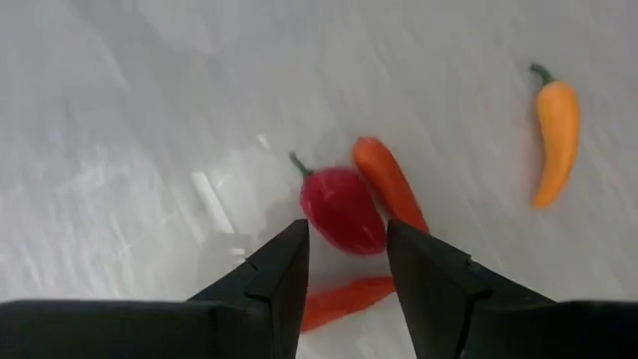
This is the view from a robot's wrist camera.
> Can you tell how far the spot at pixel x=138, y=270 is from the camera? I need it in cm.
13.0 centimeters
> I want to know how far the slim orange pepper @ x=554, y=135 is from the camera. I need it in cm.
13.0 centimeters
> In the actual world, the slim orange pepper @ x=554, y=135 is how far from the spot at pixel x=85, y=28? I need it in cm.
20.5 centimeters
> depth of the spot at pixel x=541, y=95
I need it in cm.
13.4 centimeters
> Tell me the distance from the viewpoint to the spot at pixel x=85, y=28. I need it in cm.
14.1 centimeters
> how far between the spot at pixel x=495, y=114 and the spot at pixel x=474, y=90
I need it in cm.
1.4 centimeters
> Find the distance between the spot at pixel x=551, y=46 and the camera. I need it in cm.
14.4 centimeters
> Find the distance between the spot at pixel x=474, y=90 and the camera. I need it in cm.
14.1 centimeters
